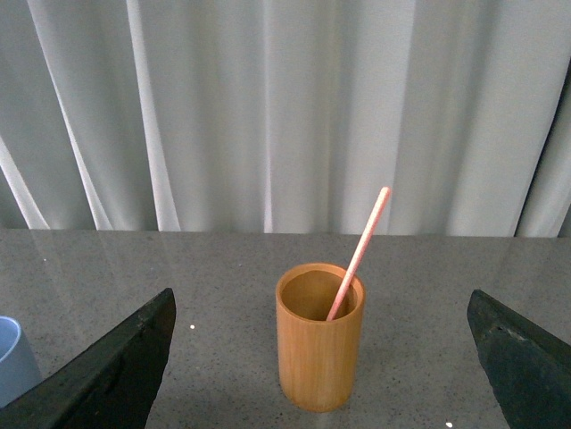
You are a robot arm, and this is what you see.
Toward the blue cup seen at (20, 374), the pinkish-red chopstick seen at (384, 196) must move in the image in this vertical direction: down.
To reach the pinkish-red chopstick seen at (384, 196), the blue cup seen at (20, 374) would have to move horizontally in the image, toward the right.
